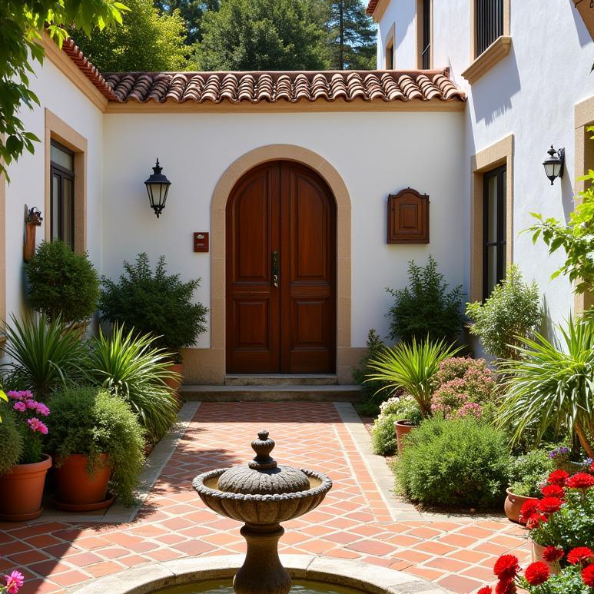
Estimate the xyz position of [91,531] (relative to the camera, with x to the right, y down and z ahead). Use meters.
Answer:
(-1.36, 1.55, 5.36)

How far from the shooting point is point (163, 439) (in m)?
8.27

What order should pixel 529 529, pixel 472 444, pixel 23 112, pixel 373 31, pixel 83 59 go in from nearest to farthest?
pixel 529 529 → pixel 472 444 → pixel 23 112 → pixel 83 59 → pixel 373 31

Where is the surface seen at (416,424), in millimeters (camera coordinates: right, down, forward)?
(1104, 1176, 7547)

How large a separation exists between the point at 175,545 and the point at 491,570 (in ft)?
6.24

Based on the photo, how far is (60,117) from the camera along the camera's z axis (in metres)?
8.95

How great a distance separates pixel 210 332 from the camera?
11097 millimetres

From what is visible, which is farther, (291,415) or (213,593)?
(291,415)

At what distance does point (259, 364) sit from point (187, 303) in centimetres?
147

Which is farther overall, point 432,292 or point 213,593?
point 432,292

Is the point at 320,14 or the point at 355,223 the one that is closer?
the point at 355,223

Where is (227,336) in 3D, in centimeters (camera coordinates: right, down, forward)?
(-98, 56, 1147)

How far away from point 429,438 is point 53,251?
4.13 meters

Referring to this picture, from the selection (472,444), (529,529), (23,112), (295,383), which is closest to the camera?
(529,529)

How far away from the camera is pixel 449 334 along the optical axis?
34.3 ft

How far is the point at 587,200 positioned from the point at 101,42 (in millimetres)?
16642

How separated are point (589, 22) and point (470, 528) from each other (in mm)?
3313

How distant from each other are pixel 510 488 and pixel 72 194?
6678mm

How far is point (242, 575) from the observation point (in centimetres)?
408

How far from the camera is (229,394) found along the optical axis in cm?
1071

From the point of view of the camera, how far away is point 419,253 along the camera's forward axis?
11143 mm

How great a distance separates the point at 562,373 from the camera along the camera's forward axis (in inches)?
211

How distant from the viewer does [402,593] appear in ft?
13.6
